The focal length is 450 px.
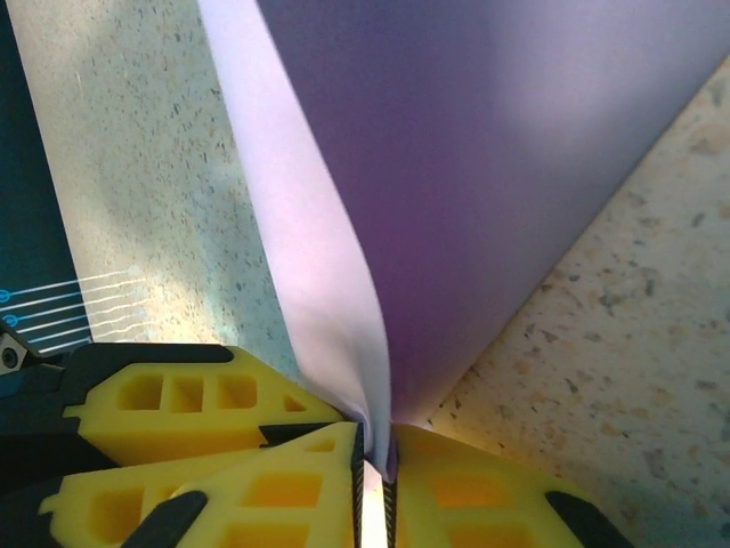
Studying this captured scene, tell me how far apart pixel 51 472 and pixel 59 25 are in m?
0.336

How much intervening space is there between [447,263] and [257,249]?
89 millimetres

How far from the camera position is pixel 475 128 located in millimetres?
61

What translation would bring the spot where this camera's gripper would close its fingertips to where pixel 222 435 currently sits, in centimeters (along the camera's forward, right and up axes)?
(1.2, -3.5, -0.2)

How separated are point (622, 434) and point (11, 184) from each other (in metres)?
0.715

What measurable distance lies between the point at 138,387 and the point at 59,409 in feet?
0.056

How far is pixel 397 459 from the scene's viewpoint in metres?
0.072

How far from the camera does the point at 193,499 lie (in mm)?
61

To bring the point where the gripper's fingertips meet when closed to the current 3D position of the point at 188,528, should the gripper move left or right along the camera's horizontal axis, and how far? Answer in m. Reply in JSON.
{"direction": "left", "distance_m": 0.023}

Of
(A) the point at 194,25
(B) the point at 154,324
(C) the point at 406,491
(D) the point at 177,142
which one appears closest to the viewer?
(C) the point at 406,491

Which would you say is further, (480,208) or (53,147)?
(53,147)

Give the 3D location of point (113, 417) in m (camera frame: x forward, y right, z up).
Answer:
(0.103, -0.059, -0.032)

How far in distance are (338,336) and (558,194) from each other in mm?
52

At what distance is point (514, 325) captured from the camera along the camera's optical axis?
0.245 feet

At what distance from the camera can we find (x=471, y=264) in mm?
70

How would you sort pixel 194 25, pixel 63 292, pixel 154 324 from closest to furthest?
pixel 194 25
pixel 154 324
pixel 63 292

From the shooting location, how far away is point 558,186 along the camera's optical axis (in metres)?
0.060

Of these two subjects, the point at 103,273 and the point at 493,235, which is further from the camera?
the point at 103,273

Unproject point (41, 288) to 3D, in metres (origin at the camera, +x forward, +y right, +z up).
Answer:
(0.624, -0.459, -0.014)

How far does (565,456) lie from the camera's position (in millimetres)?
73

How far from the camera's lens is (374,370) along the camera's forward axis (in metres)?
0.087

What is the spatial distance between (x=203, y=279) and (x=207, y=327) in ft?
0.084

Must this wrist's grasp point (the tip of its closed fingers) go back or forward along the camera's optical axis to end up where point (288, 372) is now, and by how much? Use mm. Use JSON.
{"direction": "forward", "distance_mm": 56}

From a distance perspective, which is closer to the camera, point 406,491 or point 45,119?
point 406,491

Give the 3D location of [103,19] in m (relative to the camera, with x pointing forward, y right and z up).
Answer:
(0.224, -0.134, 0.131)

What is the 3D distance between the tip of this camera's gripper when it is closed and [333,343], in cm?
2.3

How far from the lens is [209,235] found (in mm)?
177
